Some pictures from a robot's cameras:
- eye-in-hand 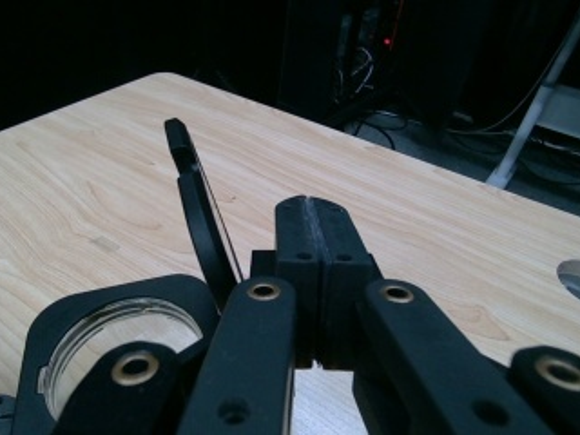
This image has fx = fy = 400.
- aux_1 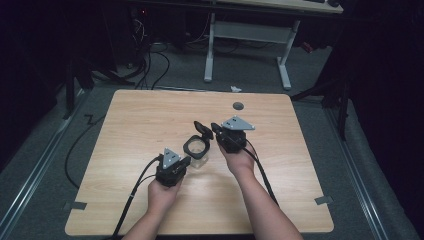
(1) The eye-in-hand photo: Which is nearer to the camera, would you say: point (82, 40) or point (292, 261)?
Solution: Point (292, 261).
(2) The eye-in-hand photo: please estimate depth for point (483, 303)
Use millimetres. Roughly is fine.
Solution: Around 275 millimetres.
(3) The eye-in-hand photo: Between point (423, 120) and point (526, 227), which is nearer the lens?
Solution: Point (526, 227).
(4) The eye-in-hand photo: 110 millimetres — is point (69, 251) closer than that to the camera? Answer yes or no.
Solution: No.
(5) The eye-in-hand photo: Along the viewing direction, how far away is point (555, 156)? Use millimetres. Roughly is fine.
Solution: Around 1691 millimetres.
